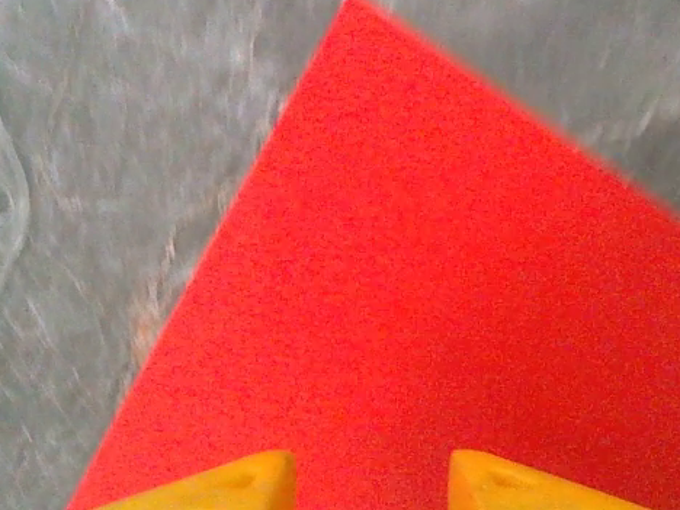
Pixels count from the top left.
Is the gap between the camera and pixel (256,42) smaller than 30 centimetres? Yes
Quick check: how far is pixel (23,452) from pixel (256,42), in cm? 14.3 centimetres
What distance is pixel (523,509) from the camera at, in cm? 6.9 centimetres
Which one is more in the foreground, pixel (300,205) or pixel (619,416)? Pixel (619,416)
